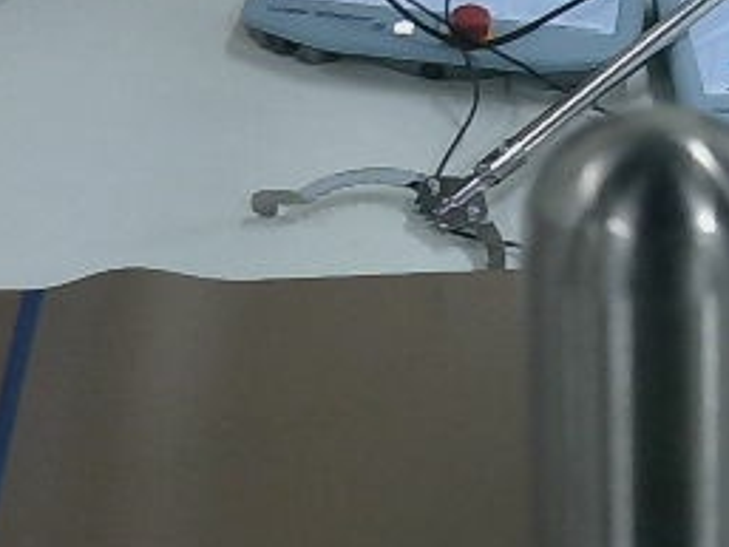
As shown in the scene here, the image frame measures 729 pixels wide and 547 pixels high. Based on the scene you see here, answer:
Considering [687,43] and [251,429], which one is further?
[687,43]

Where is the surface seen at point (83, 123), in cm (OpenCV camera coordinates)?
(-19.3, -10.5, 95.8)

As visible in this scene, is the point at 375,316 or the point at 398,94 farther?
the point at 398,94

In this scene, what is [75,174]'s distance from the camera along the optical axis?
36.21 inches

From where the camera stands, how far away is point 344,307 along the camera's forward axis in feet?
2.180

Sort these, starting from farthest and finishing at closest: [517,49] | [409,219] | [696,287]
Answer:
[517,49]
[409,219]
[696,287]

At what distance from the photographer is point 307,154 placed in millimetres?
928

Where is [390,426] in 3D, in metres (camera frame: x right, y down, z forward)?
(0.012, 0.070, 0.608)

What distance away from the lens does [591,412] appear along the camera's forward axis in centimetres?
8.7

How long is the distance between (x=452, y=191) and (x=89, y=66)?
0.307m

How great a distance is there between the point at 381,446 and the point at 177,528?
94 mm

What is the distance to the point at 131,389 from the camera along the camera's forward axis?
62.9 centimetres

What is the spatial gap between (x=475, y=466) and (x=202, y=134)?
433 millimetres

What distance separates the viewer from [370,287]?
67.4cm

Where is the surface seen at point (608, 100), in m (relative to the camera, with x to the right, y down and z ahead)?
(0.175, -0.125, 0.937)

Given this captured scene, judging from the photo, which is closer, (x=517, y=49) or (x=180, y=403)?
(x=180, y=403)

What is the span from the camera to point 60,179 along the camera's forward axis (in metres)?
0.915

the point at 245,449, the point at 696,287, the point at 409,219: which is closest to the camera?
the point at 696,287

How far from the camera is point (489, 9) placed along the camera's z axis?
1008 mm

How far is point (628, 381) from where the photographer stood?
84 mm

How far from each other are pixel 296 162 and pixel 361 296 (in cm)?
27.0

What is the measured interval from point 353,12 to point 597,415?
941mm

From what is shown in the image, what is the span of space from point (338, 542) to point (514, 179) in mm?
384
